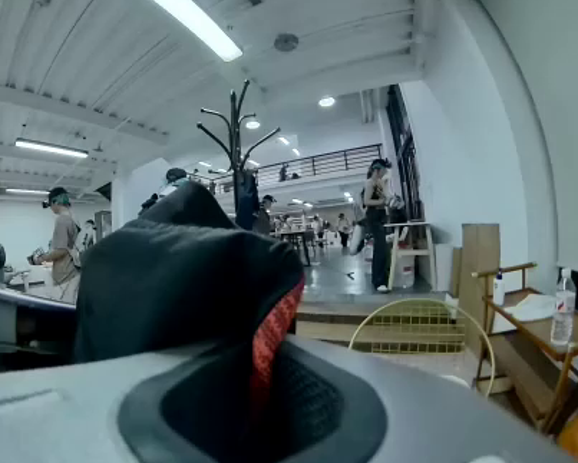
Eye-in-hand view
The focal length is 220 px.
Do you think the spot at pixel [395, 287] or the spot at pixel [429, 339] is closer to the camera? the spot at pixel [429, 339]
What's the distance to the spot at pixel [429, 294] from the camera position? 7.0 ft
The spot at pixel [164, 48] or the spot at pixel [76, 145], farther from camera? the spot at pixel [76, 145]
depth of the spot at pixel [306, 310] 7.8 ft
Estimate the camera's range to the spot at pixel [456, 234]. 6.6 ft
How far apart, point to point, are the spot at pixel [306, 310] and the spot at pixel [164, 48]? 10.2 ft
